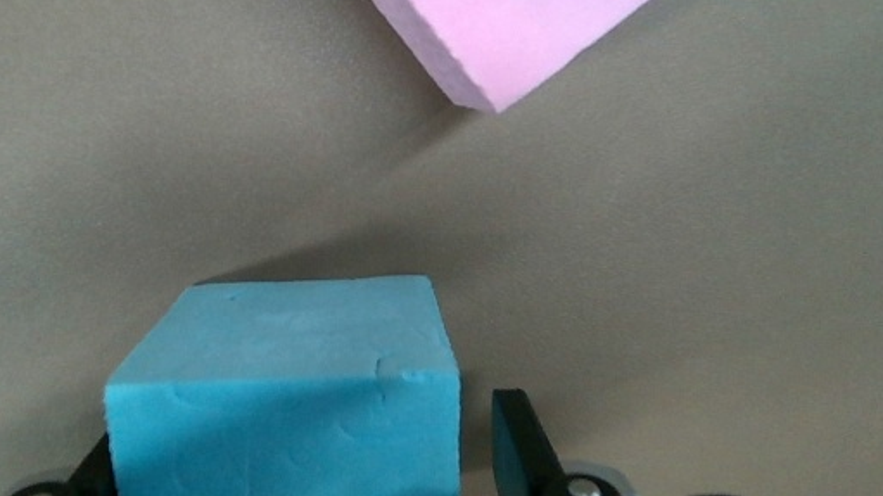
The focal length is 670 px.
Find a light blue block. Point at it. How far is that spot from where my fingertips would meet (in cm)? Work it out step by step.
Where the fingertips would meet: at (331, 410), depth: about 16.4 cm
Light blue block: at (285, 413), depth: about 11.5 cm
Ahead = object depth - fingertip depth = 11.5 - 16.4 = -4.9 cm
Right of the fingertips: about -0.5 cm
Down from the fingertips: about -1.7 cm
Straight-line distance = sqrt(ahead^2 + right^2 + down^2) = sqrt((-4.9)^2 + (-0.5)^2 + (-1.7)^2) = 5.2 cm
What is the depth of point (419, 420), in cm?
11.5
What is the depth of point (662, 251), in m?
0.168
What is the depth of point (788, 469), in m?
0.176
